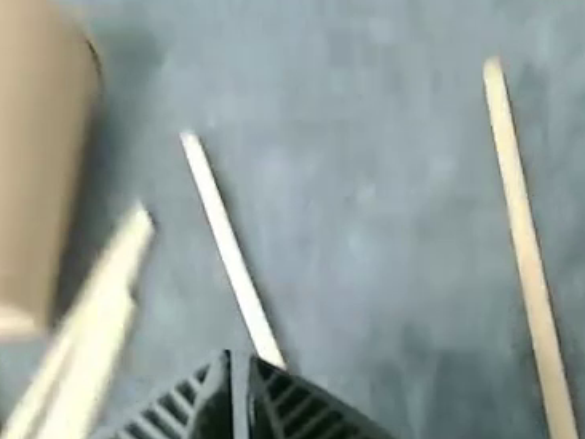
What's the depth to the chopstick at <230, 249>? 0.199 metres
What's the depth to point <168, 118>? 0.223 metres
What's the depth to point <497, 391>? 0.173 metres
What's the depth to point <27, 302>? 0.188 metres
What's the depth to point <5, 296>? 0.181 metres
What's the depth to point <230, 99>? 0.220 metres
